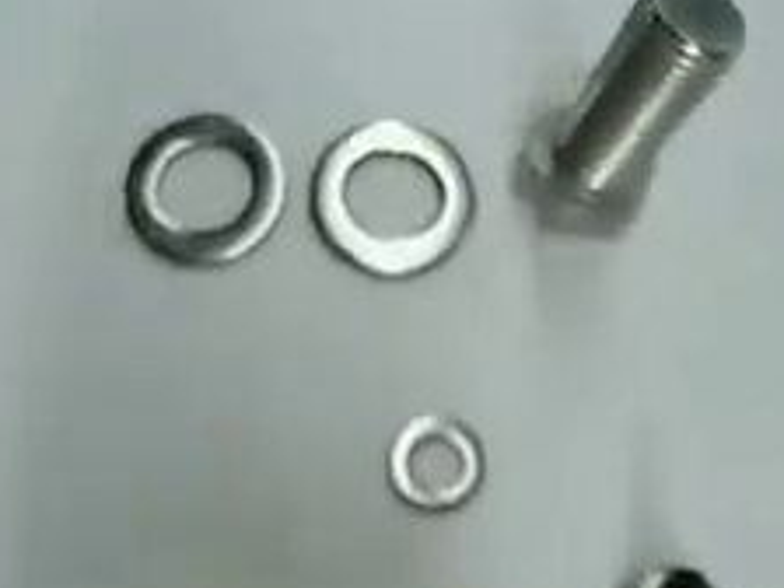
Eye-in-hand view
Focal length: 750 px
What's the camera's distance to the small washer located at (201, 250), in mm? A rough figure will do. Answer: Somewhere near 154 millimetres.
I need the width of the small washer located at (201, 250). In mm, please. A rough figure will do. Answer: I'd put it at 35 millimetres.
